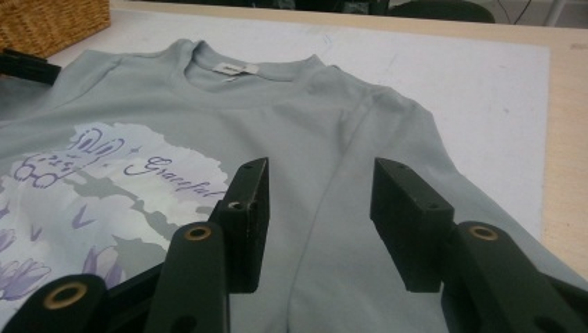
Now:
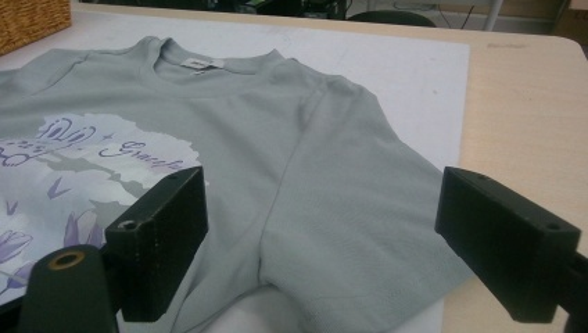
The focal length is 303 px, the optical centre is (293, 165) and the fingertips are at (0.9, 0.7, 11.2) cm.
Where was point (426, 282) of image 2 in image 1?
out of view
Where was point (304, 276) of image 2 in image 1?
out of view
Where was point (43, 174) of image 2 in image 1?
[69, 199]
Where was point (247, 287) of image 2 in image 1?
out of view
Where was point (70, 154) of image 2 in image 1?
[96, 173]
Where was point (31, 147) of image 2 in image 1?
[59, 165]
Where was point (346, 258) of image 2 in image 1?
out of view
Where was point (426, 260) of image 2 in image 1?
out of view
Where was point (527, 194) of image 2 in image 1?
out of view
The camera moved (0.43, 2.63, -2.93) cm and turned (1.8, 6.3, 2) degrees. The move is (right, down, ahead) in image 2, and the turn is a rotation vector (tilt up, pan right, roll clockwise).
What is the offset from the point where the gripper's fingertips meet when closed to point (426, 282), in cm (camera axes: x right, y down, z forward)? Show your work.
Match in image 1: out of view, so can't triangulate
Depth by eye ≈ 15.1 cm
Right of the camera = (x − centre x) × depth ÷ focal length = (426 − 293) × 15.1 ÷ 303 = 6.6 cm
Down from the camera = (y − centre y) × depth ÷ focal length = (282 − 165) × 15.1 ÷ 303 = 5.8 cm
From the fingertips = (right, down, depth) − fingertips = (6.6, 5.8, 15.1) − (0.9, 0.7, 11.2) = (5.7, 5.1, 3.9) cm
Between the fingers? no
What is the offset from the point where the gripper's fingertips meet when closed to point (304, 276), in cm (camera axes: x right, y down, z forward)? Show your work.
Match in image 1: out of view, so can't triangulate
Depth by eye ≈ 15.8 cm
Right of the camera = (x − centre x) × depth ÷ focal length = (304 − 293) × 15.8 ÷ 303 = 0.6 cm
Down from the camera = (y − centre y) × depth ÷ focal length = (276 − 165) × 15.8 ÷ 303 = 5.8 cm
From the fingertips = (right, down, depth) − fingertips = (0.6, 5.8, 15.8) − (0.9, 0.7, 11.2) = (-0.3, 5.1, 4.6) cm
Between the fingers? no
